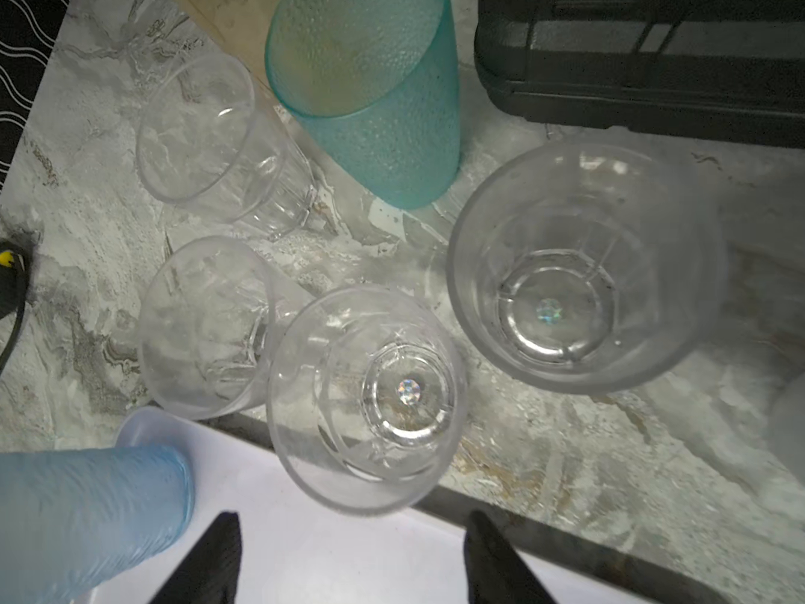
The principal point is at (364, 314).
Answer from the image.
Estimate the position of the tall blue tumbler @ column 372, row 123 with respect to the gripper's fingertips: three numbers x, y, z in millimeters, camera axes x right, y down, z forward. Answer: 7, -120, 69
